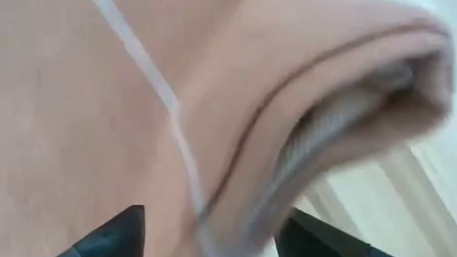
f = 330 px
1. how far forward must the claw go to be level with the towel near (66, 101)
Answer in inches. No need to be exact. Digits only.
3
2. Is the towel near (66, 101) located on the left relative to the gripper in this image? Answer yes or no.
yes
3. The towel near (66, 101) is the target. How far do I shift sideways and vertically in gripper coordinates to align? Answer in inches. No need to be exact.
3 left, then 1 up
